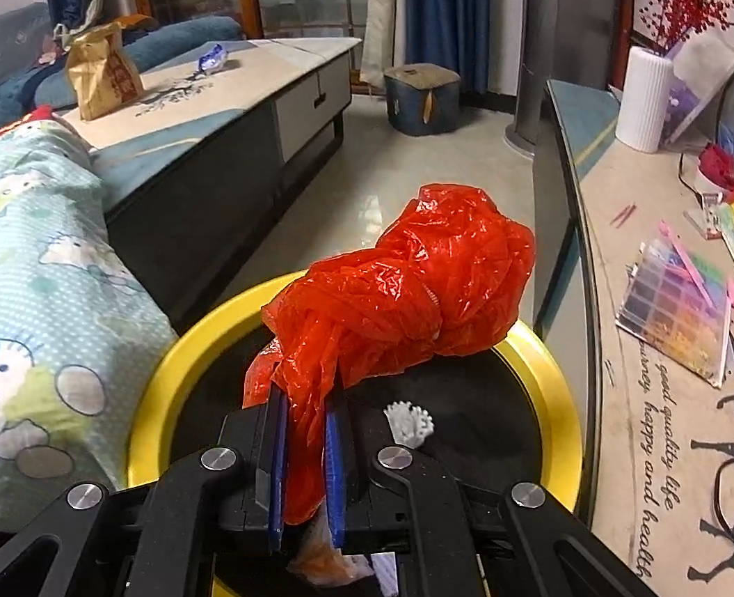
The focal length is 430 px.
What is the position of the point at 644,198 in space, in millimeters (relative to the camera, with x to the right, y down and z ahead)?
(441, -144, 555)

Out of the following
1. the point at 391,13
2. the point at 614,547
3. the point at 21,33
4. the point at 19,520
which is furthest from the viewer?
the point at 21,33

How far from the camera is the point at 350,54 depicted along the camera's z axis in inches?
53.55

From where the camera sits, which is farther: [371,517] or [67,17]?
[67,17]

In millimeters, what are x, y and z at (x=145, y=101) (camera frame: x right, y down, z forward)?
(-591, -540, 967)

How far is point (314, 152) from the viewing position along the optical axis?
4.483 ft

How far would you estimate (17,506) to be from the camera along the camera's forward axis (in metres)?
0.170

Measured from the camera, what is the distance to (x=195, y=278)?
88.5 centimetres

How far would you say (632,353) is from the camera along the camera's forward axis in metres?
0.358

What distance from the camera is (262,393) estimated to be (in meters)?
0.105

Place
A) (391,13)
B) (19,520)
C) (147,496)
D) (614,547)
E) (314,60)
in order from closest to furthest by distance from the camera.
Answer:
(147,496) → (19,520) → (614,547) → (314,60) → (391,13)

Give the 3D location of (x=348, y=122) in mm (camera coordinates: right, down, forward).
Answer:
(-66, -765, 1764)

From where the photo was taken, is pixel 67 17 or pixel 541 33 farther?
pixel 67 17

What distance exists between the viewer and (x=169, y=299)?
0.811 m

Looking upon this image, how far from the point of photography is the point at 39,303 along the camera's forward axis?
0.219 metres

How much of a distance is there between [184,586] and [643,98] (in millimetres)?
895

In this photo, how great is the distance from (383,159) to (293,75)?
0.550 metres

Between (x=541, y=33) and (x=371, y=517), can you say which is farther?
(x=541, y=33)

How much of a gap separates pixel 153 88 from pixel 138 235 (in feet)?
2.299

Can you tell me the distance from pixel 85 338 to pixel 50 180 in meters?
0.258

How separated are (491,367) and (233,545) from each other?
25.7 centimetres

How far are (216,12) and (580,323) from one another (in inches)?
104.02

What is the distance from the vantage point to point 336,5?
1927 mm
